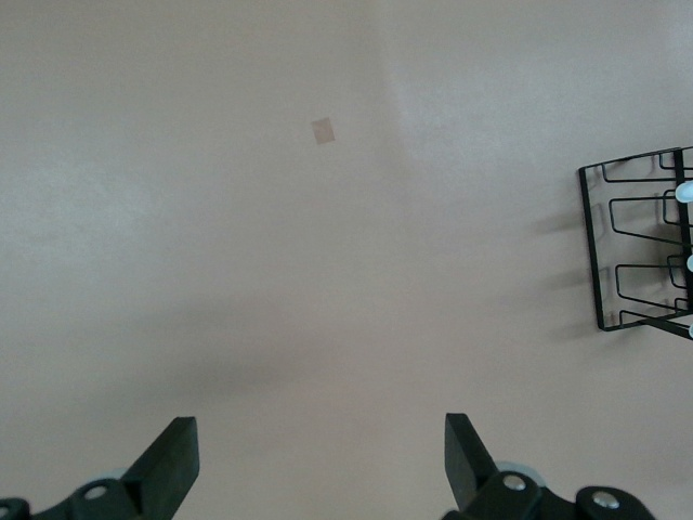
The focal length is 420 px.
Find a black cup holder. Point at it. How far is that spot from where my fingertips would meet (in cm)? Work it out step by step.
Where the fingertips would meet: at (323, 423), depth ~ 16.4 cm
Black cup holder: at (639, 245), depth ~ 56.3 cm
Forward = object depth - fingertip depth = 56.3 - 16.4 = 39.9 cm
Right of the fingertips ~ 40.2 cm
Down from the fingertips ~ -8.8 cm
Total distance = sqrt(forward**2 + right**2 + down**2) = sqrt(39.9**2 + 40.2**2 + (-8.8)**2) = 57.3 cm
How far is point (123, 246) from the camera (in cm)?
54.5
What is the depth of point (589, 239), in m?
0.560
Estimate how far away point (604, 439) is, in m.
0.598
